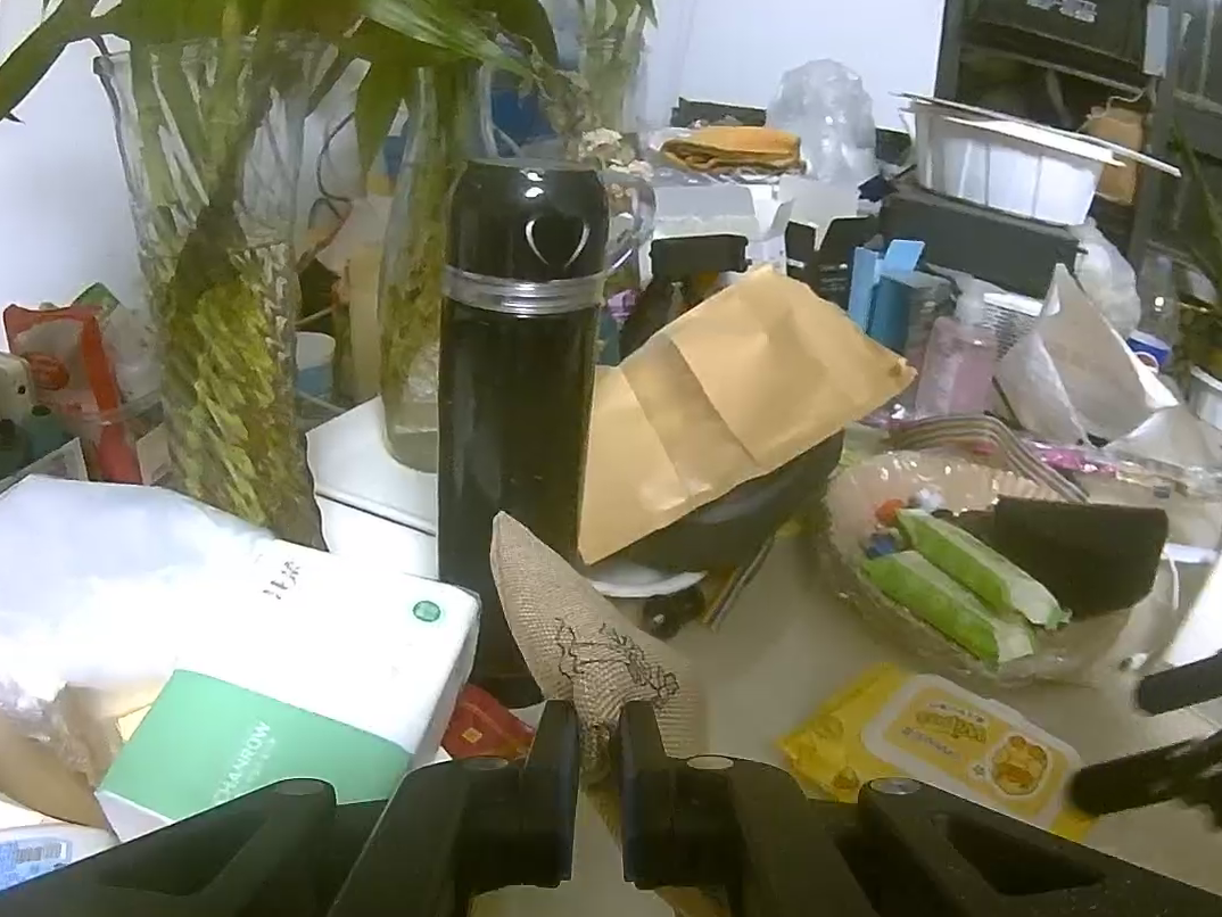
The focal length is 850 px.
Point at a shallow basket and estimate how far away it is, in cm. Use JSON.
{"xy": [847, 555], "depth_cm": 48.3}
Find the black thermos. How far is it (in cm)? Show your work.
Position in the image: (515, 407)
Edges: (437, 424), (586, 433)
Span in the image = sqrt((586 - 437)**2 + (433 - 424)**2) = 149 px
Actual span ~ 6.1 cm
Depth = focal length * actual span / span in the image = 850 * 6.1 / 149 = 34.8 cm
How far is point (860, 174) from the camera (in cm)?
92.0
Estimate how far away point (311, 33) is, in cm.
29.4
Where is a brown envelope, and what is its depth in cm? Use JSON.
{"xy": [746, 395], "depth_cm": 45.6}
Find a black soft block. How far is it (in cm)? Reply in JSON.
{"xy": [1081, 542], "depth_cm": 45.7}
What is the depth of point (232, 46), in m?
0.27
